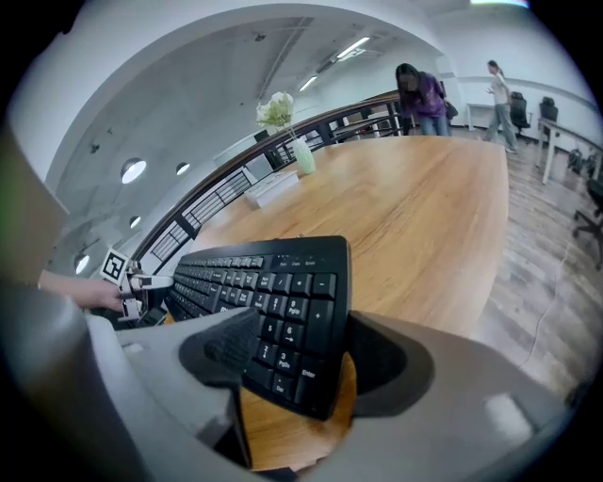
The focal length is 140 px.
**Question:** how far between the surface at (178, 190) and the black keyboard at (274, 288)
Answer in inches. Round it. Leave out the unit.
**Answer:** 259

**Question:** Tell me the distance from the viewpoint to the black keyboard at (274, 288). Answer in inches. Round it. Leave out the unit.
**Answer:** 4

**Question:** Estimate the real-world distance between the surface at (206, 161) and the wooden bench at (415, 216). Answer in inches. Round it. Leave out the unit.
**Answer:** 254

**Question:** Camera distance of the wooden bench at (415, 216) (inches)? Round it. Leave out the unit.
**Answer:** 6

**Question:** At what distance from the camera does the surface at (311, 245) appear (inches)? Round it. Leave out the unit.
**Answer:** 5

